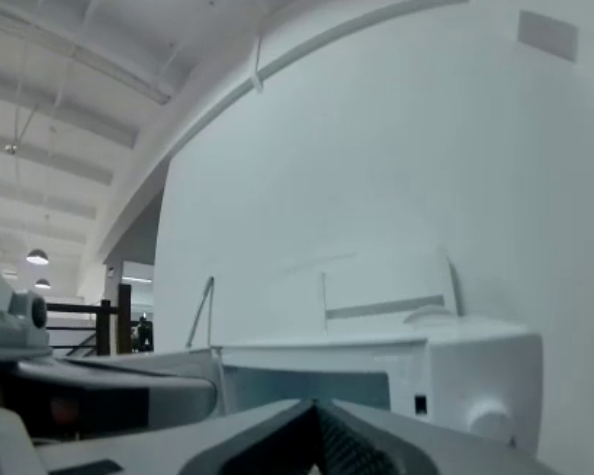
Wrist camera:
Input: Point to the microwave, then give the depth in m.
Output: x=433, y=365, 0.138 m
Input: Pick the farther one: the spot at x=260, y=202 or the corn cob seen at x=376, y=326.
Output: I can't tell, because I don't see any corn cob.
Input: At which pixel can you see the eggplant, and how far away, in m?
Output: This photo doesn't show any eggplant.
